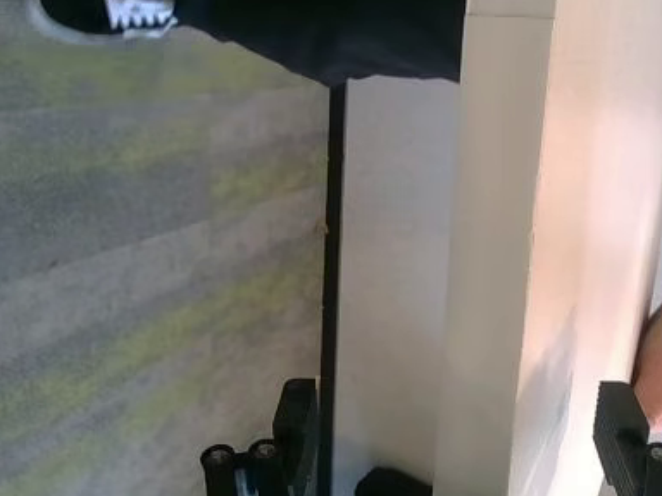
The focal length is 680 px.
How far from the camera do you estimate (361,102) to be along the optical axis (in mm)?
1501

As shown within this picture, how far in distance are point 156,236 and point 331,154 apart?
0.537m

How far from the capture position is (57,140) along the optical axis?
3.158 ft

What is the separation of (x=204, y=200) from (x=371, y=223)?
45.9 cm

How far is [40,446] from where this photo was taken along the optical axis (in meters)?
1.046

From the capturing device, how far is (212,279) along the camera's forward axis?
4.282ft

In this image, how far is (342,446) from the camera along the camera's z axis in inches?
71.16

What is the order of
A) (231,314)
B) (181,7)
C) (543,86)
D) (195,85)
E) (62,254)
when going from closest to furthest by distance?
(543,86)
(181,7)
(62,254)
(195,85)
(231,314)

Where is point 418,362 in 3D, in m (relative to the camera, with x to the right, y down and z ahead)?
(0.208, 0.269, 1.610)

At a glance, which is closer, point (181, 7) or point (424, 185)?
point (181, 7)

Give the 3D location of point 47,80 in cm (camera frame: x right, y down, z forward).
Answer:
(-37.1, -22.3, 93.1)

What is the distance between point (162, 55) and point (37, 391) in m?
0.531

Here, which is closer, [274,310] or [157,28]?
[157,28]

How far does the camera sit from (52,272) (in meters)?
1.003

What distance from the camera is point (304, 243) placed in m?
1.552

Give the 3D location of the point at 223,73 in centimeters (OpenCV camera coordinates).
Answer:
(-18.8, -31.1, 121.9)

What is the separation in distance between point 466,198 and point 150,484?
127.7cm

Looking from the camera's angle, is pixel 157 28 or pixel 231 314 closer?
pixel 157 28

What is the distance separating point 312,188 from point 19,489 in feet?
2.637

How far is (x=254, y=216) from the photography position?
1.375 meters

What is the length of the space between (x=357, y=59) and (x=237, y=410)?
928 mm

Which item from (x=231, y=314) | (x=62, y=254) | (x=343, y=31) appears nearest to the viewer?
(x=343, y=31)

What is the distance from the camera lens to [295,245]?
1.524 m
